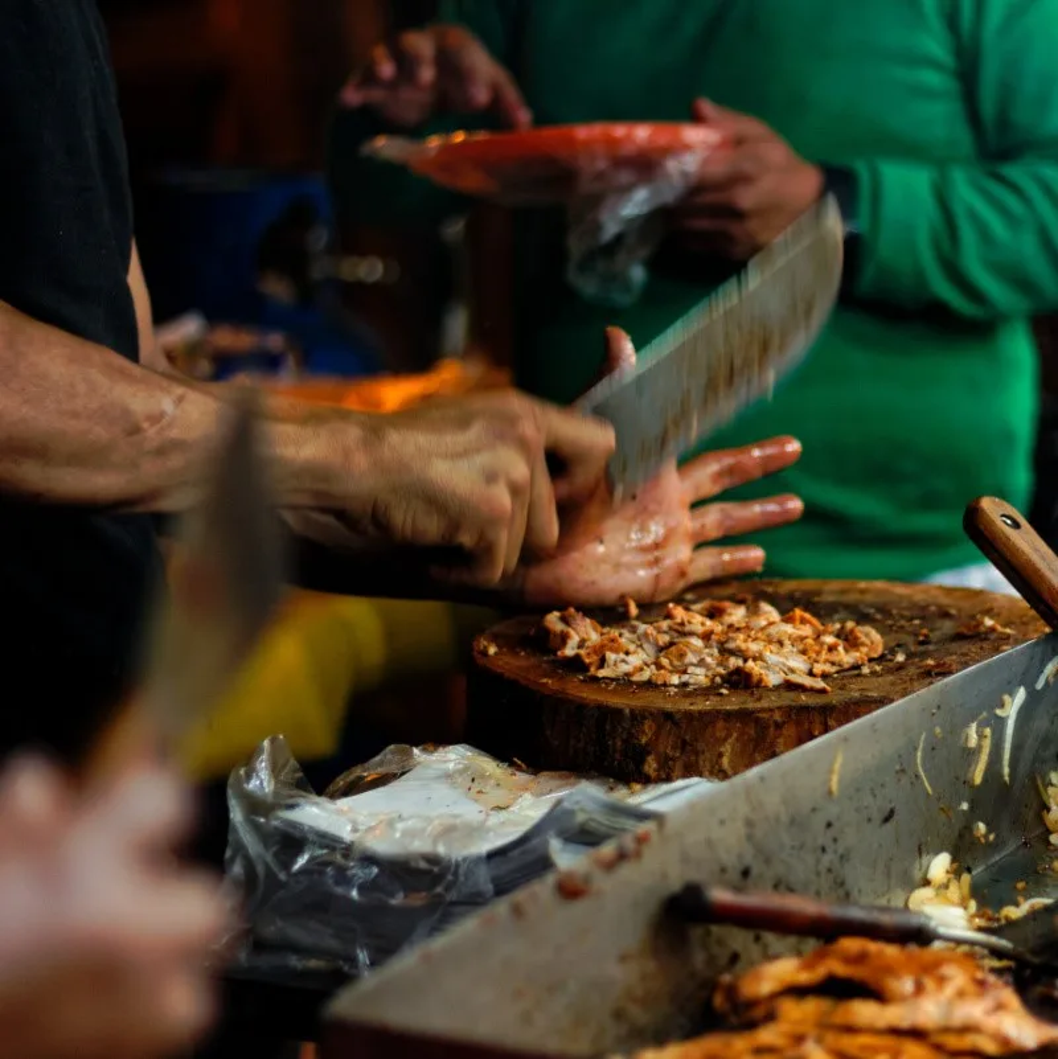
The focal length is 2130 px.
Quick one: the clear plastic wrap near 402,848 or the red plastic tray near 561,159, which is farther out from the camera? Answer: The red plastic tray, I'd say.
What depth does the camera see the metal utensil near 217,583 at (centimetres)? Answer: Somewhere near 100.0 centimetres.
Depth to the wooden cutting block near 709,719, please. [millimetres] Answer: That's 1408 millimetres.
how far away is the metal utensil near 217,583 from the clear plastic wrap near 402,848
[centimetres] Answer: Approximately 32.2 centimetres.
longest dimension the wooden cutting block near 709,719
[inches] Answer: Around 15.7 inches long.
